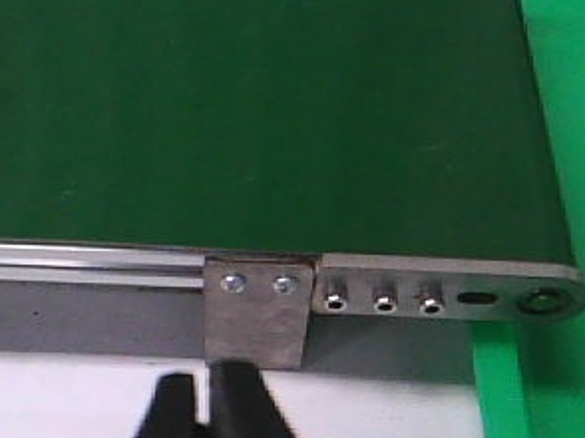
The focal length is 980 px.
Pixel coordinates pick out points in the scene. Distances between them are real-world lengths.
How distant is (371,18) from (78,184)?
4.86 inches

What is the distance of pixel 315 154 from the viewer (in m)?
0.314

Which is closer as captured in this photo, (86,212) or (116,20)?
(86,212)

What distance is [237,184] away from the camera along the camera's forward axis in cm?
30.5

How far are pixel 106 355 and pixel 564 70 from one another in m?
0.232

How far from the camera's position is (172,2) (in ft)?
1.141

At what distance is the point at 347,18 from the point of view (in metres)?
0.350

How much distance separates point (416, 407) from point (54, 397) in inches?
4.86

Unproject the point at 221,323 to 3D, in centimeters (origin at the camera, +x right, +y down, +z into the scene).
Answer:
(-2.3, 3.4, 31.6)

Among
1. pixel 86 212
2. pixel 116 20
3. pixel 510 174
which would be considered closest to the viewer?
pixel 86 212

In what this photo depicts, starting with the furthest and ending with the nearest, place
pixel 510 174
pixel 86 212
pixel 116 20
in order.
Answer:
pixel 116 20, pixel 510 174, pixel 86 212

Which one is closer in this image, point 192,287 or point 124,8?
point 192,287

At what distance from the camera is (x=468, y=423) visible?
0.341 metres

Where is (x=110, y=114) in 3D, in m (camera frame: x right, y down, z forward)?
(-0.060, -0.034, 0.316)

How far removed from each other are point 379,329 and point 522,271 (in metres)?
0.077

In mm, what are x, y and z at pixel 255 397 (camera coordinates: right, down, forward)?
(-4, 19, 104)

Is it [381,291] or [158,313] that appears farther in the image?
[158,313]

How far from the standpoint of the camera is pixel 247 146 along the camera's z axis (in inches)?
12.35

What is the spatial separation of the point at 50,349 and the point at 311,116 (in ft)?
0.400

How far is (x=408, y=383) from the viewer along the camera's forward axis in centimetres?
34.8

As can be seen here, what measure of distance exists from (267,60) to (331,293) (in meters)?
0.088

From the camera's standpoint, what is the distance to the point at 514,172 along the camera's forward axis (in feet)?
1.035

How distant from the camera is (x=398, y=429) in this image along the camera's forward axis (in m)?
0.338
